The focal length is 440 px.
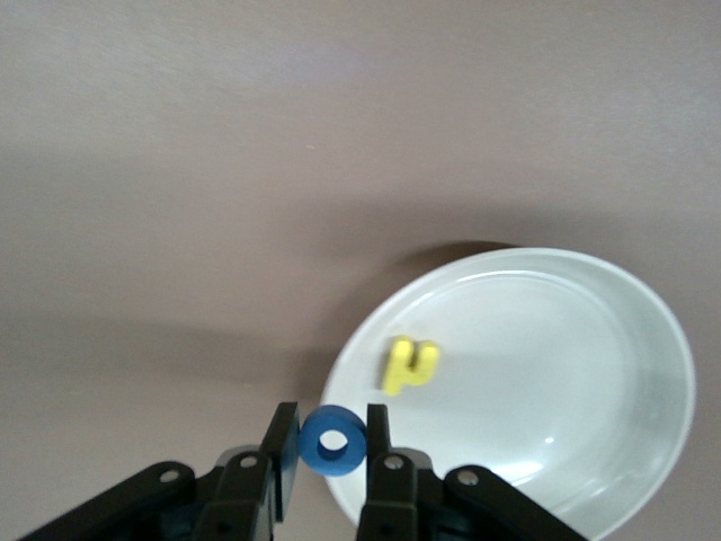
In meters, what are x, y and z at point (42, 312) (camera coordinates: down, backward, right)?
(0.021, -0.225, -0.168)

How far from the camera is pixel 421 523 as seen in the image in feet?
0.35

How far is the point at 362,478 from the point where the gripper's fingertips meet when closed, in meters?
0.10

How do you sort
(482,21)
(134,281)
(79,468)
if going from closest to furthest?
1. (482,21)
2. (134,281)
3. (79,468)

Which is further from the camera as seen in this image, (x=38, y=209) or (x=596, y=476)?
(x=596, y=476)

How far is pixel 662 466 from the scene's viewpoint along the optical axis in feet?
0.79

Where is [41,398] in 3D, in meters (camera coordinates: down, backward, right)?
(0.070, -0.239, -0.178)

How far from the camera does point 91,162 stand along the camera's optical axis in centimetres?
20.6

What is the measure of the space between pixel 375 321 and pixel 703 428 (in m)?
0.22

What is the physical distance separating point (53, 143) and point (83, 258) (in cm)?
5.6

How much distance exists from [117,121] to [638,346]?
287 millimetres

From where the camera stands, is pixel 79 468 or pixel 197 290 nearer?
pixel 197 290

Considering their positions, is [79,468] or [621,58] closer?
[621,58]

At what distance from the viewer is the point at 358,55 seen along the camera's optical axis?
0.652 ft

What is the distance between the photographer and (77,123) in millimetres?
201

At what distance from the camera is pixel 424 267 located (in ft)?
0.75

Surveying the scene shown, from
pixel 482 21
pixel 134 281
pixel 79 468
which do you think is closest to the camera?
pixel 482 21

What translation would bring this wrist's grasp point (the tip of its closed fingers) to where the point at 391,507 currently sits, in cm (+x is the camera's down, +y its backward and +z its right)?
(-0.9, 7.1, 1.7)

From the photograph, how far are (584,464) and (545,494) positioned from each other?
0.097ft

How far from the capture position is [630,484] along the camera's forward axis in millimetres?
251

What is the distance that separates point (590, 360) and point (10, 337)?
31.4 cm

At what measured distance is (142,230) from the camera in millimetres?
216

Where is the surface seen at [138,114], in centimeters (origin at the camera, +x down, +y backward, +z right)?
(-7.3, -20.1, -10.5)

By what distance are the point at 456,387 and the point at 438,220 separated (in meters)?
0.09

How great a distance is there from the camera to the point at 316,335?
236mm

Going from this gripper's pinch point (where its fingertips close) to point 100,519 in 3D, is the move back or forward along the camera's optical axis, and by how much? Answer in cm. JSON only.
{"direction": "back", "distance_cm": 6.9}

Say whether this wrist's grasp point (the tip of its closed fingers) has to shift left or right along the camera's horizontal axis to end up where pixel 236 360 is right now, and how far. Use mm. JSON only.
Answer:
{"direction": "left", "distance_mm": 59}
